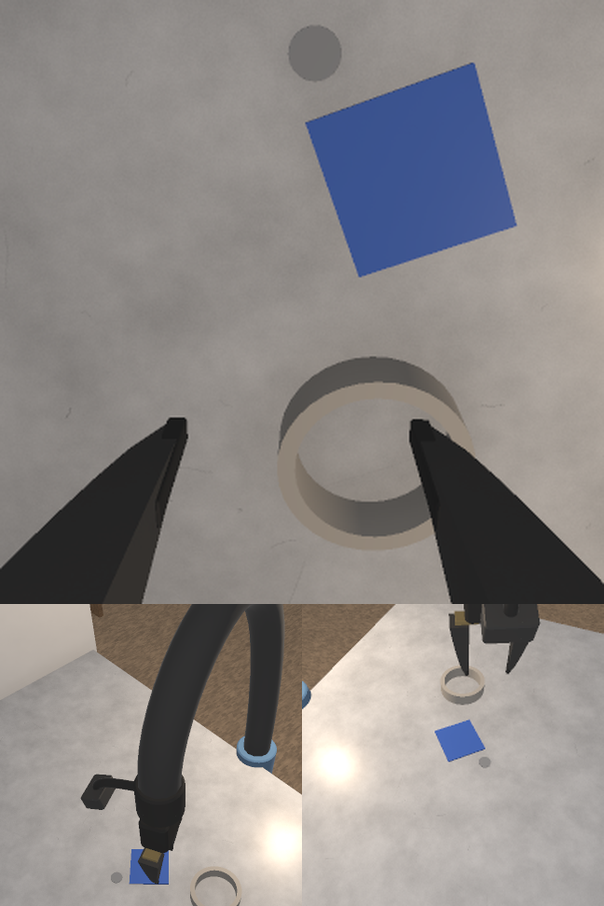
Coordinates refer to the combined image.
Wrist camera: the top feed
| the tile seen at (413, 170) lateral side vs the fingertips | right |
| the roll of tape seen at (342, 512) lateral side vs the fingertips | right |
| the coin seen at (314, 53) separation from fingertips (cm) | 15 |
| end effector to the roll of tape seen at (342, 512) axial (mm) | 106 |
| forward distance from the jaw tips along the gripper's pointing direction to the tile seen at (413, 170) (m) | 0.11 |
